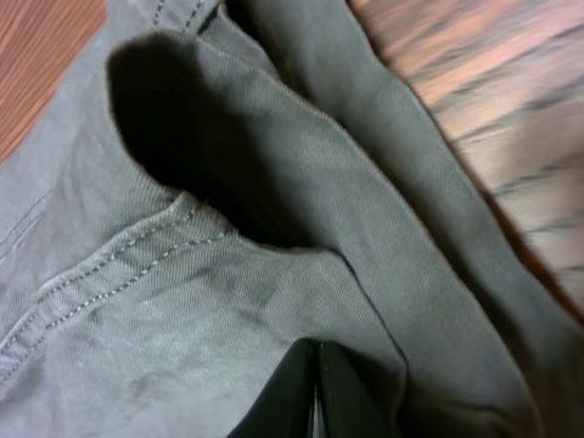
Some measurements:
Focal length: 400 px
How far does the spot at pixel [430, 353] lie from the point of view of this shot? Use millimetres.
From the lens, the spot at pixel [430, 353] is about 85 mm away.
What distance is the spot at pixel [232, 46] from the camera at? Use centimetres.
Measured from the camera, the spot at pixel [232, 46] is 11.0 cm away.
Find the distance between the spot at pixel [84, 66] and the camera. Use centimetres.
The z-distance from the camera to the spot at pixel [84, 66] is 15.8 cm.
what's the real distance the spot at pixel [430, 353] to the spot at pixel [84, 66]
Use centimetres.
The direct distance between the spot at pixel [430, 353] and the spot at pixel [84, 66] works out to 16.1 cm.
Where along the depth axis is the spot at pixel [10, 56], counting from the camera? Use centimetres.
Along the camera's viewing axis, the spot at pixel [10, 56] is 20.1 cm out.
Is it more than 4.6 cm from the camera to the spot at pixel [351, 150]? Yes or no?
yes
